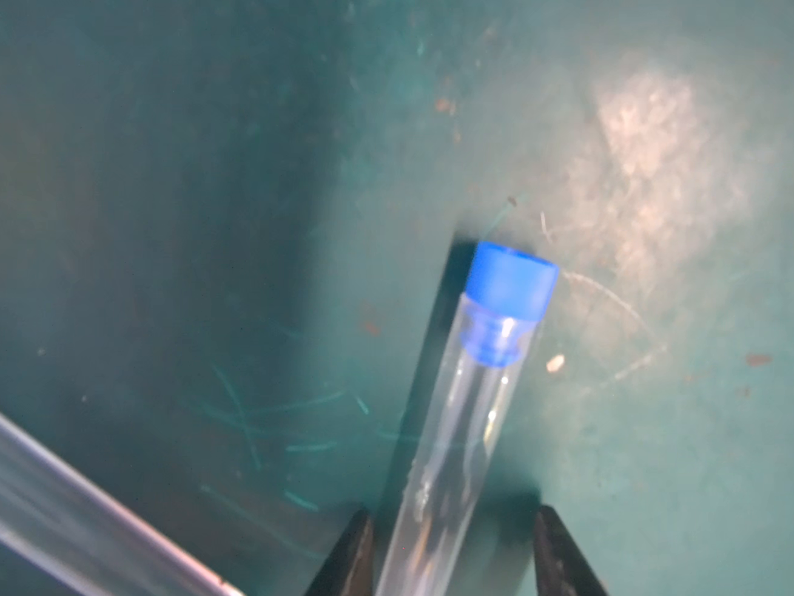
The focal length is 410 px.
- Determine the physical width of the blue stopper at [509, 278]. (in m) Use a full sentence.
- The blue stopper at [509, 278] is roughly 0.012 m across.
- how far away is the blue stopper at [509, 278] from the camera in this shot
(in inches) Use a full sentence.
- The blue stopper at [509, 278] sits 3.1 in from the camera.
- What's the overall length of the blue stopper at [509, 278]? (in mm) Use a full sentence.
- The span of the blue stopper at [509, 278] along its longest direction is 17 mm.
